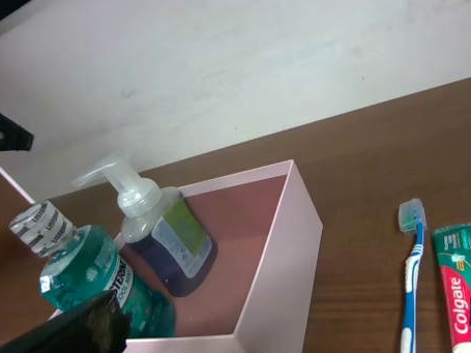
For an observer opposite the camera and looking at it, does the blue toothbrush at column 412, row 211 appear to the right of the bottle at column 85, row 269?
[A] yes [B] no
=> B
If this photo were mirrored side-to-side, on which side of centre would the blue toothbrush at column 412, row 211 be: left or right?
[A] left [B] right
=> A
Suppose the bottle at column 85, row 269 were carried across to the other side of the gripper. Would the gripper then be to the right of it, as the camera sees it?
[A] no [B] yes
=> A
